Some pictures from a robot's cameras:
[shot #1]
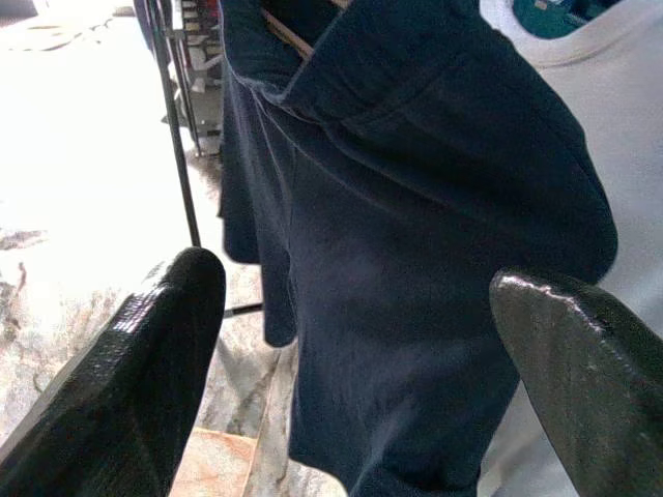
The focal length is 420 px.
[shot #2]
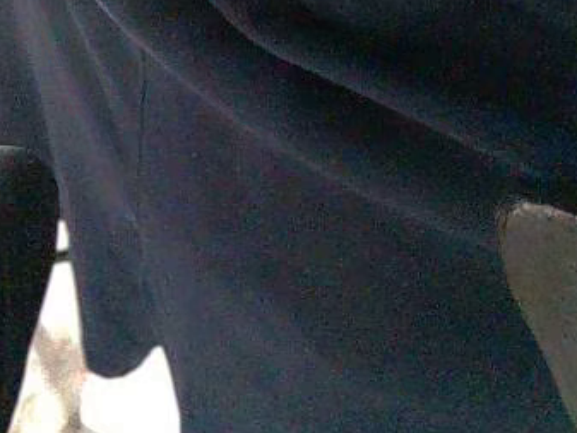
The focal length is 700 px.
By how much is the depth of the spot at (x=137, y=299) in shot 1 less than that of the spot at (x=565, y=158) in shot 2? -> 1.1 inches
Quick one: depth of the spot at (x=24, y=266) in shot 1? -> 36.8 inches
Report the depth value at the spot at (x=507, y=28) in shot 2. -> 3.8 inches
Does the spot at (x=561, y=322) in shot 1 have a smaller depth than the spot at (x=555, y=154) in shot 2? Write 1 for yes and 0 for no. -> 1
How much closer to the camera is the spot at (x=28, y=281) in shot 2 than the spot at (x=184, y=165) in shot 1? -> 26.8 inches
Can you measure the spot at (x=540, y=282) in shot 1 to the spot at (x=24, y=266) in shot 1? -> 44.3 inches
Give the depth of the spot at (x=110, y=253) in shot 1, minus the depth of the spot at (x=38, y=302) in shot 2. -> 34.6 inches
